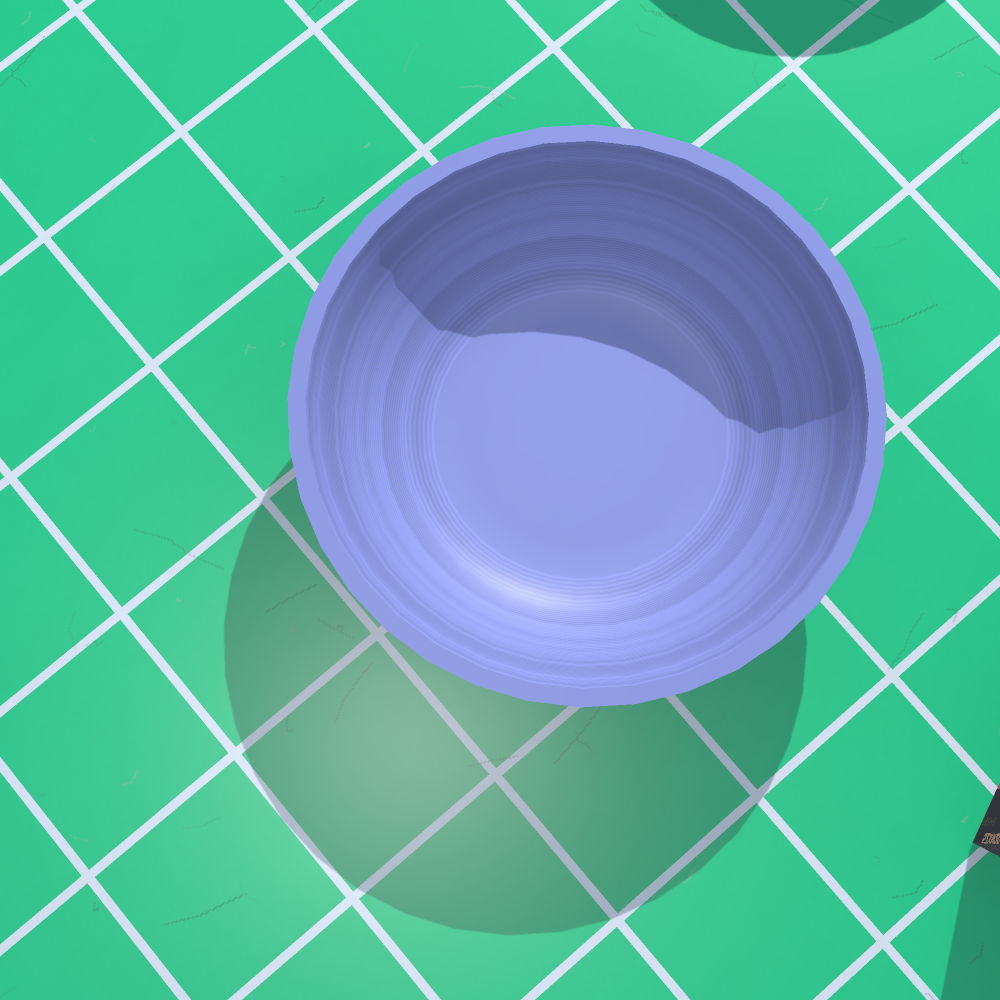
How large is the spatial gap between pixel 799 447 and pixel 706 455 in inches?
0.66

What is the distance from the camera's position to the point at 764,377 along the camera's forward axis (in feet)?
0.949

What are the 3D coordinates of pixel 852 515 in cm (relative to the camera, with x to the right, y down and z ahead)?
(5.8, 0.3, 26.9)

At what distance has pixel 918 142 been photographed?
306 mm

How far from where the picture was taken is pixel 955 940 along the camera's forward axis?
0.279m

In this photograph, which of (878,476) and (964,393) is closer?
(878,476)

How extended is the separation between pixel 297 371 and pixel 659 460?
0.066 meters

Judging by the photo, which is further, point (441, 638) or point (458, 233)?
point (458, 233)

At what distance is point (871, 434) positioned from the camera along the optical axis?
27.1 centimetres

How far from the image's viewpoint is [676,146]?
28.1cm

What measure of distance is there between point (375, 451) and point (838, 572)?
8.2 centimetres

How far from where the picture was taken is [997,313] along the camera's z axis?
0.300 metres

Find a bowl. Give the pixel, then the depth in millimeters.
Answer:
(587, 415), 292 millimeters

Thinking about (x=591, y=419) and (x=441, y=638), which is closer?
(x=441, y=638)

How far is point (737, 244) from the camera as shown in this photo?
0.939 feet

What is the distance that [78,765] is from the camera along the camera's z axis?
0.283 metres

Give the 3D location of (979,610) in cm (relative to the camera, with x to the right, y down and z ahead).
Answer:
(8.5, 2.0, 29.0)
